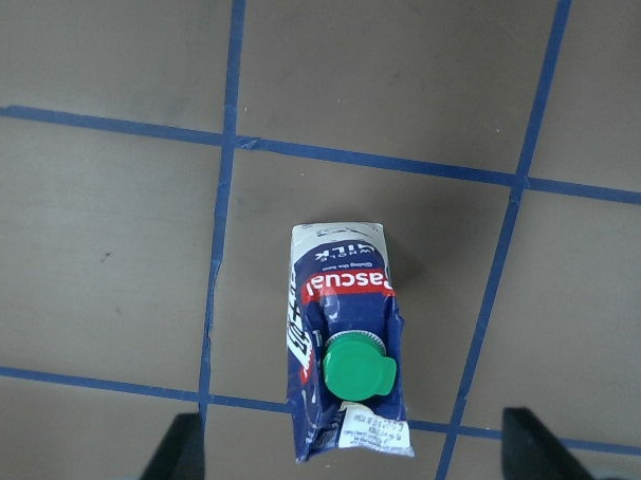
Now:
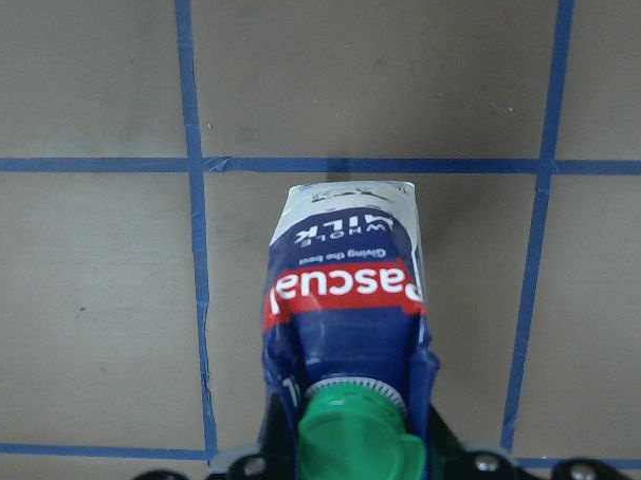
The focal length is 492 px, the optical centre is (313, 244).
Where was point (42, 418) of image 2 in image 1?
[55, 348]
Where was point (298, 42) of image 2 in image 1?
[331, 50]
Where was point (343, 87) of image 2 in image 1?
[363, 92]
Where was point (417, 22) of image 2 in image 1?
[431, 48]
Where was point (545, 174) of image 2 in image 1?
[518, 188]
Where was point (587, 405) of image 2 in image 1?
[528, 387]
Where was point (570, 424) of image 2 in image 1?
[513, 402]
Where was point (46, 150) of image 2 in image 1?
[98, 110]
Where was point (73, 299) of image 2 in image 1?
[101, 244]
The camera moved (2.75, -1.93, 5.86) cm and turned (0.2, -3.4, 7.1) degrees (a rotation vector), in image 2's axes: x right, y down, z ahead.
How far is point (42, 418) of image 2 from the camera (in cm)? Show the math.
In image 1: (55, 348)
Lens distortion: small
With the camera's turn undone = (55, 348) rotated by (-0.2, 3.4, -7.1) degrees = (105, 375)
Disparity in x = 105 − 42 = 63 px
Pixels from centre = 105 − 313 = -208 px
Depth = (focal length × move right − pixels from centre × move ahead) ÷ disparity = (492 × 2.75 − (-208) × 5.86) ÷ 63 = (1353 − (-1218.88)) ÷ 63 = 2571.88 ÷ 63 = 40.8 cm
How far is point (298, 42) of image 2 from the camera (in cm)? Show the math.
In image 1: (331, 50)
Lens distortion: small
With the camera's turn undone = (331, 50) rotated by (-0.2, 3.4, -7.1) degrees = (336, 49)
Disparity in x = 336 − 298 = 38 px
Pixels from centre = 336 − 313 = 23 px
Depth = (focal length × move right − pixels from centre × move ahead) ÷ disparity = (492 × 2.75 − 23 × 5.86) ÷ 38 = (1353 − 134.78) ÷ 38 = 1218.22 ÷ 38 = 32.1 cm
